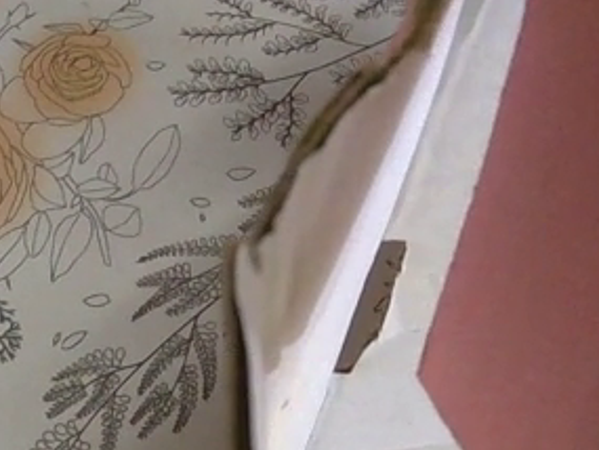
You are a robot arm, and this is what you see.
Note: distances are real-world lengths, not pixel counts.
Query: How long would a straight line from pixel [133, 87] to pixel [36, 30] be?
Result: roughly 2.9 cm
Query: Is pixel [133, 87] less than 42 cm out from the lens? (yes/no)
Result: yes
Query: Determine whether pixel [146, 114] is located at a distance greater than 29 cm from the camera. (yes/no)
Result: no
